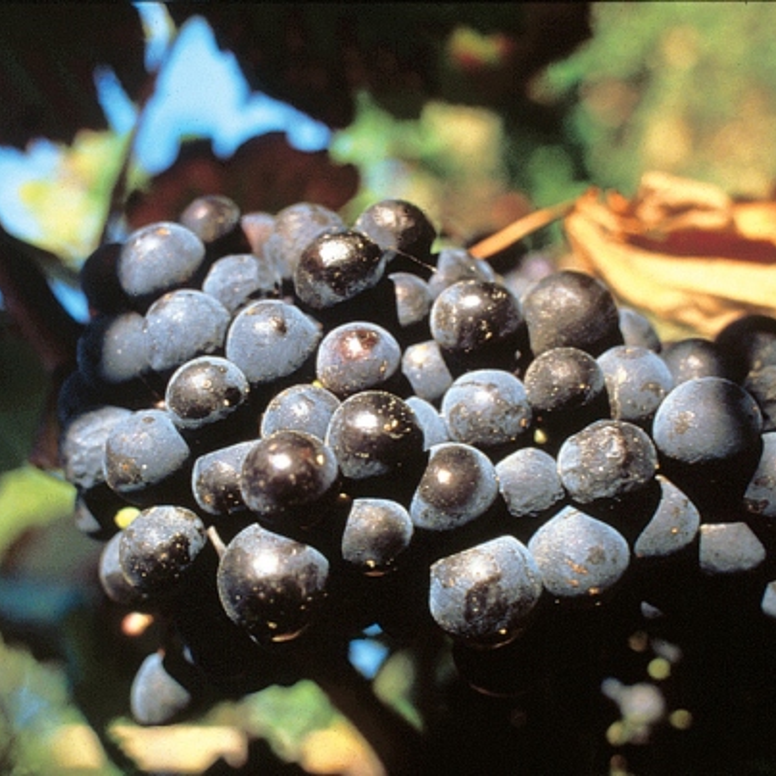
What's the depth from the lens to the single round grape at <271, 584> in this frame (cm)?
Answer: approx. 11.8 cm
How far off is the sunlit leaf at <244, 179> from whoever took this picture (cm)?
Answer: approx. 18.0 cm
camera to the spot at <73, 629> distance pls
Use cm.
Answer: approx. 17.1 cm
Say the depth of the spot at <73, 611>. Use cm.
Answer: approx. 17.3 cm
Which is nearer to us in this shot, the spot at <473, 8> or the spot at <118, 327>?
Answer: the spot at <118, 327>
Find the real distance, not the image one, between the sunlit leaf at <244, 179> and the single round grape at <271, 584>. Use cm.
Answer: approx. 9.0 cm
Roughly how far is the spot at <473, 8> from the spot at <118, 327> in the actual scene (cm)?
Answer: approx. 10.2 cm
